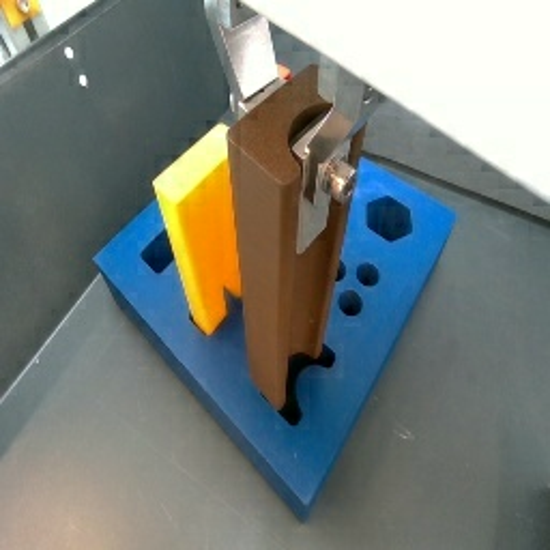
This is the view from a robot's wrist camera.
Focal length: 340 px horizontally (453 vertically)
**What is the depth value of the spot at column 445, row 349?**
29.1 cm.

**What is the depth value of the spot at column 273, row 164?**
10.6 cm.

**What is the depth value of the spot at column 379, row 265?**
27.3 cm.

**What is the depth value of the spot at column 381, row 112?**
39.8 cm.

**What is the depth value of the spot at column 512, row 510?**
23.2 cm.

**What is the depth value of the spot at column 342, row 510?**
23.6 cm.

